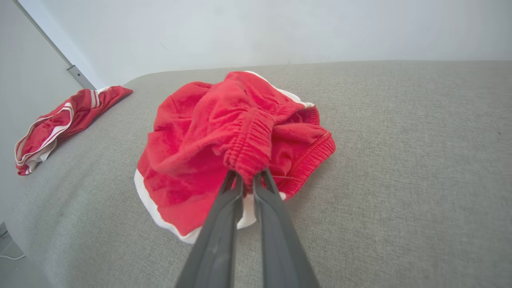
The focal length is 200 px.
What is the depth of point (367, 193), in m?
0.166
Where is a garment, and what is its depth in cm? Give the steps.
Location: (57, 125)
Endpoints: (56, 108), (76, 133)
Apparent size = √((76 − 56)² + (133 − 108)²) = 32 px
Physical size ≈ 6.6 cm
Distance from the camera = focal length × physical size / apparent size = 200 × 6.6 / 32 = 41.2 cm
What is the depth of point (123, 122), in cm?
36.0
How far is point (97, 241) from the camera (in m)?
0.220
